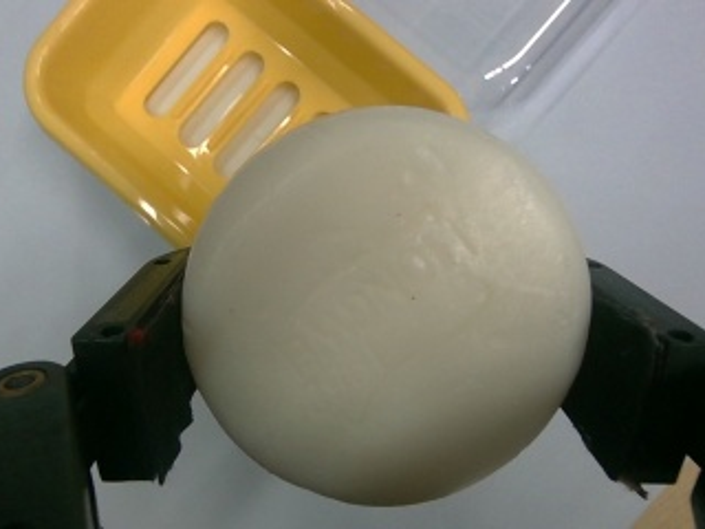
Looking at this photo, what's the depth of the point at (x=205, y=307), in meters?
Estimated at 0.076 m.
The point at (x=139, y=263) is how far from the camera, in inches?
The camera is 7.2 in from the point at (x=139, y=263).
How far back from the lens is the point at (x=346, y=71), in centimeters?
The camera is 16.7 cm from the point at (x=346, y=71).
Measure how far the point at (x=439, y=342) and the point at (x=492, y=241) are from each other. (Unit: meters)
About 0.017 m apart.
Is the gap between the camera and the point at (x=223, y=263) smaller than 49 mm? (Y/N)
N
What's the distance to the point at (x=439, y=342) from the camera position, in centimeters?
It's 7.2 cm away.
